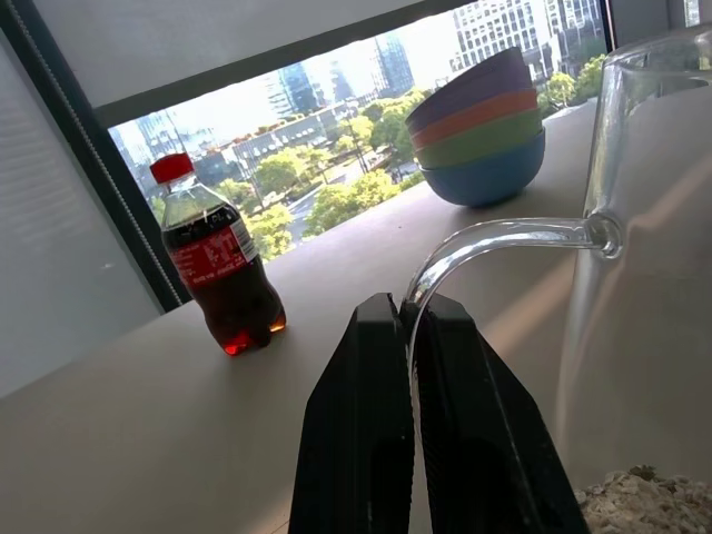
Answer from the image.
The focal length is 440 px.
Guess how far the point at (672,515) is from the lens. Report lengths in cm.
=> Approximately 10.4 cm.
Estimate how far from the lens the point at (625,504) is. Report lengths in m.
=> 0.110 m, roughly.
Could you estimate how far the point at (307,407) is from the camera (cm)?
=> The camera is 6.7 cm from the point at (307,407).
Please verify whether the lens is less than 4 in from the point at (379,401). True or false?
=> true
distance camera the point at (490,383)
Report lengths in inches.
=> About 2.6 in from the camera.
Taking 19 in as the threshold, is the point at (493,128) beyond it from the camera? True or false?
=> false
